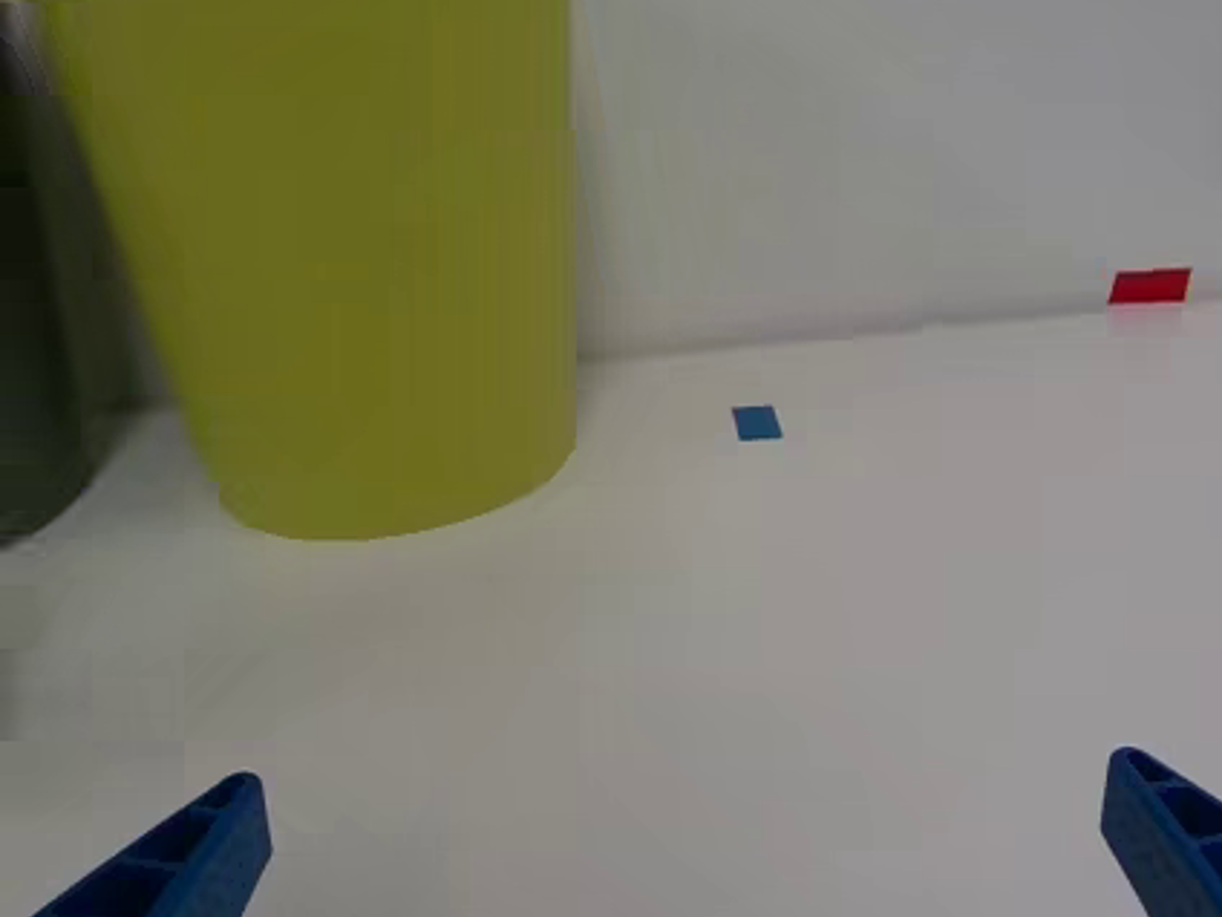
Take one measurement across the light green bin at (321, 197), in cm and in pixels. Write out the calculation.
True size: about 16.7 cm
Edges: (106, 214), (573, 192)
Apparent size = sqrt((573 - 106)^2 + (214 - 192)^2) = 468 px
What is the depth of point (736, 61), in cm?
53.8
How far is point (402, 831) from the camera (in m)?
0.290
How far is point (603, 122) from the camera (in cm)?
54.3
